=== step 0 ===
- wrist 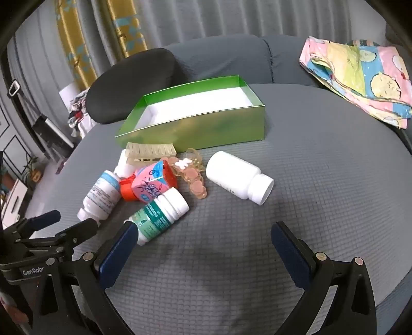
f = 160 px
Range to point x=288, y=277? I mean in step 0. 12.4 centimetres.
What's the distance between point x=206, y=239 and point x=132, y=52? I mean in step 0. 111.7 centimetres.
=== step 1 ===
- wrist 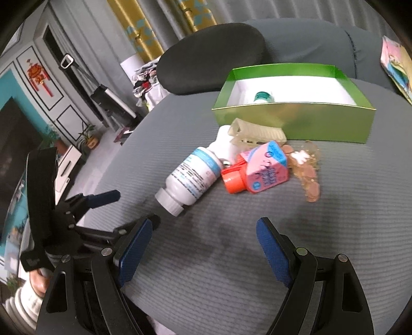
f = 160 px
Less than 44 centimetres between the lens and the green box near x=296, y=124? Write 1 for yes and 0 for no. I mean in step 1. 1
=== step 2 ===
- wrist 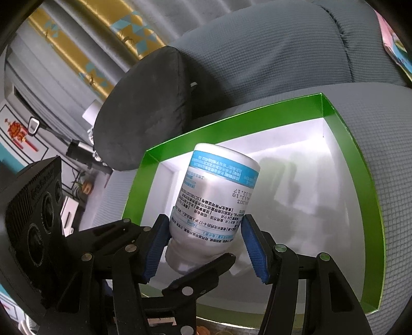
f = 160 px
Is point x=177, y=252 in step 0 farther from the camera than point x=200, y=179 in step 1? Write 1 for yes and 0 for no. 0
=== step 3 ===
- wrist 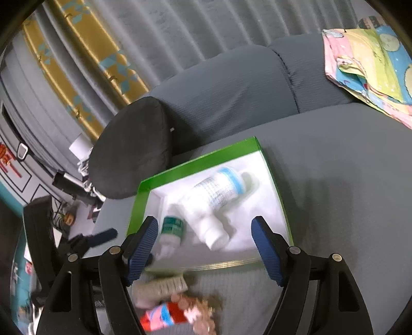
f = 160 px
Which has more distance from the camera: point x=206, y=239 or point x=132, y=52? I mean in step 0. Point x=132, y=52.
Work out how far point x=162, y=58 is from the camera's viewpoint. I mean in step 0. 38.1 centimetres.
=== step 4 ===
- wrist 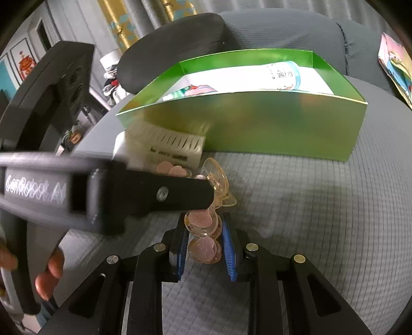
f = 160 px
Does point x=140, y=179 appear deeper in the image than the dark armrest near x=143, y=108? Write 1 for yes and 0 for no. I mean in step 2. 0
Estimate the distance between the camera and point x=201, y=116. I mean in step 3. 44.0 centimetres.
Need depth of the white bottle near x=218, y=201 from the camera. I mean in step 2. 9.3 centimetres.
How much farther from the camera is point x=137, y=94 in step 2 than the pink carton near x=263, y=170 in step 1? 11.4 centimetres.
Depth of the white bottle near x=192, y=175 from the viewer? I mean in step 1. 19.6 centimetres.
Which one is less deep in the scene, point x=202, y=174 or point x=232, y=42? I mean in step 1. Point x=202, y=174.
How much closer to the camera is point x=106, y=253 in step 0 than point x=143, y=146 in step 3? 29.3 centimetres.
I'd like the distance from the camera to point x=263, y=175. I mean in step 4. 13.7 centimetres.
